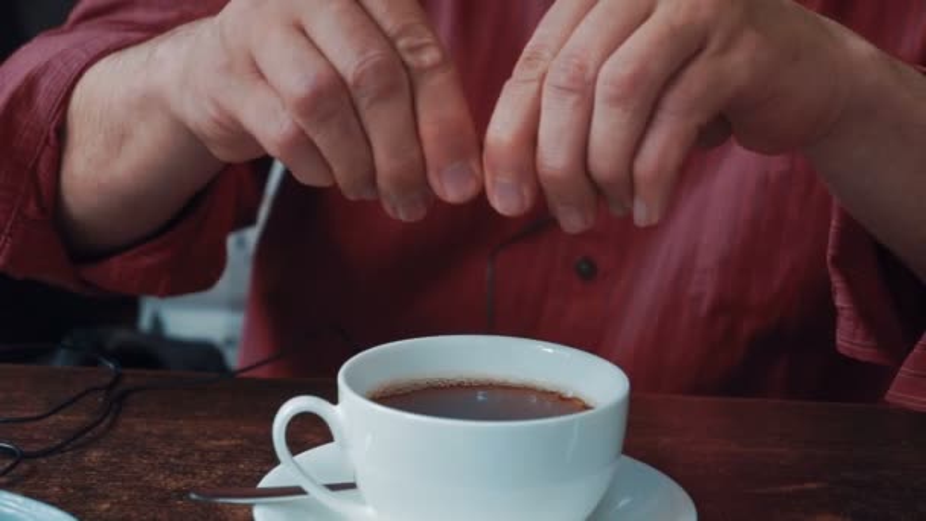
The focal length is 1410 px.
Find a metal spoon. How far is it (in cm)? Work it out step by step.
Position in the image: (259, 494)
Endpoints: (189, 497), (355, 488)
Size in pixels = √((355 - 189)² + (497 - 488)²) = 166 px
Actual size ≈ 5.8 cm
Depth = focal length × actual size / size in pixels = 1410 × 5.8 / 166 = 49.3 cm
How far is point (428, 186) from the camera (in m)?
0.550
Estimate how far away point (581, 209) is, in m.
0.531
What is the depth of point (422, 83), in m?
0.525
